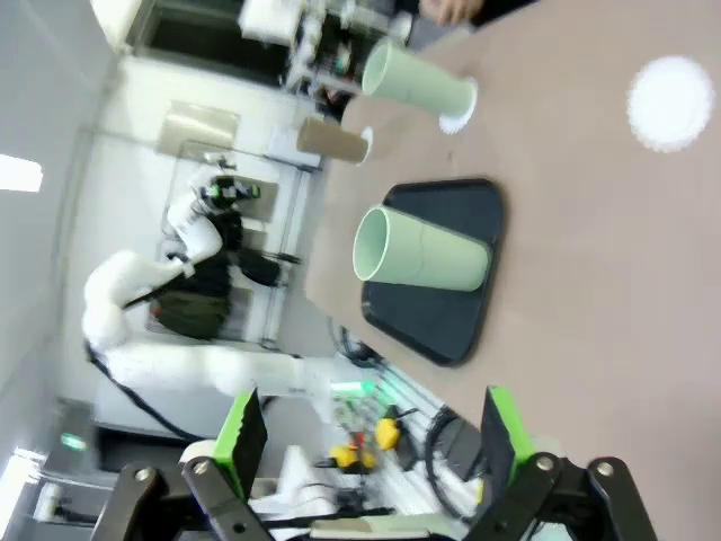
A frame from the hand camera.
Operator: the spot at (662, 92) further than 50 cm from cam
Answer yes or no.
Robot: no
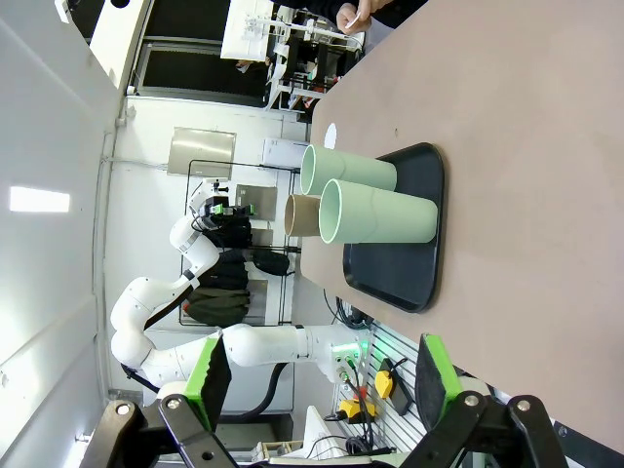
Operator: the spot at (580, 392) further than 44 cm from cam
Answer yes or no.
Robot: no
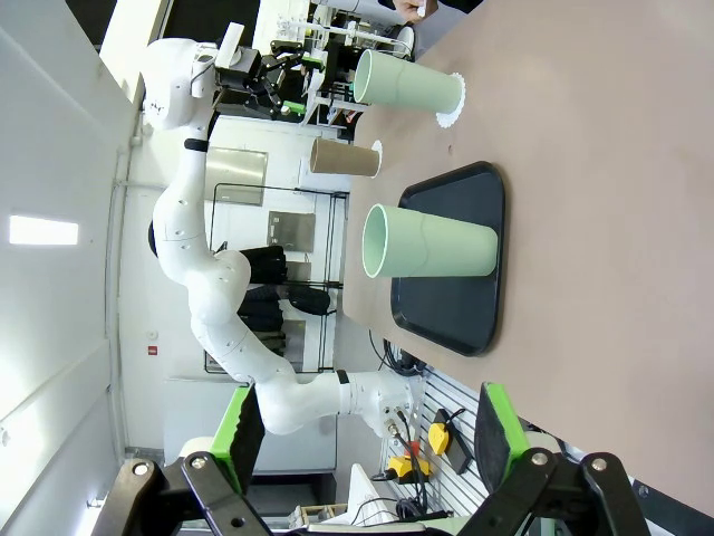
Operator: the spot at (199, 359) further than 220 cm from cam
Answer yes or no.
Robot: yes
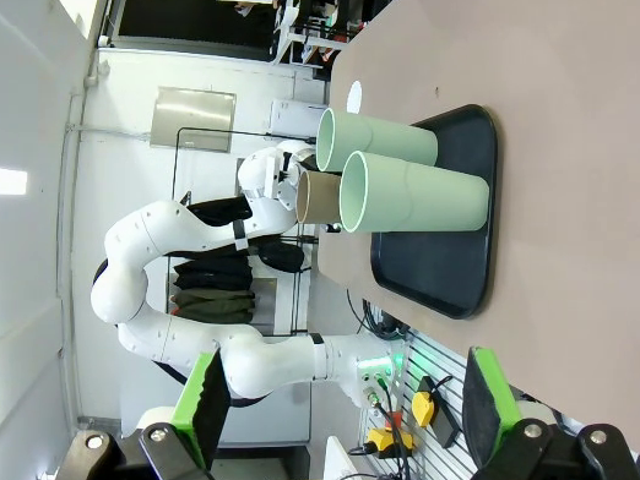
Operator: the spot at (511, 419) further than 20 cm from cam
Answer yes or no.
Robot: no
